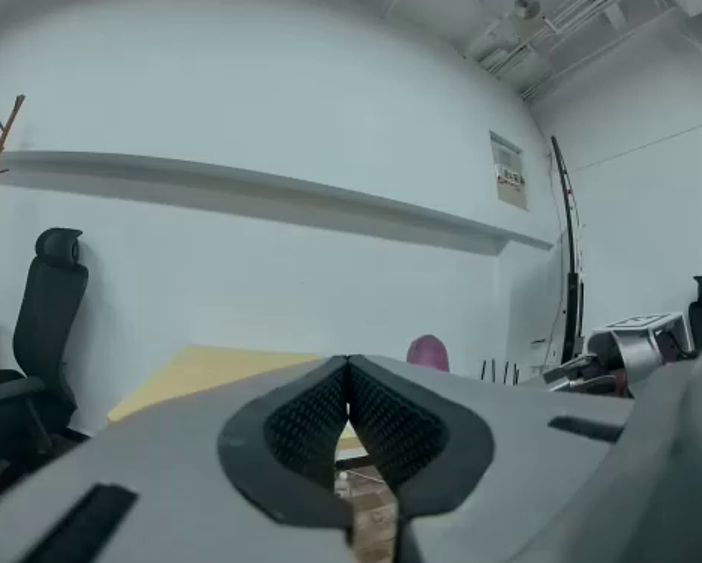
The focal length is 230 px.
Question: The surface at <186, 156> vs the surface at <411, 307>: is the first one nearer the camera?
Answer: yes

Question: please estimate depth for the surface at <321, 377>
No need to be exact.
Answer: 9 cm

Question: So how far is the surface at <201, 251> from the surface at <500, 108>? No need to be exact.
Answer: 249 cm

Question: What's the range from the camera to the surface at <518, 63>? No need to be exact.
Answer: 126 cm

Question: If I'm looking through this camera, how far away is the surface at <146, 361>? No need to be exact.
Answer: 82 cm

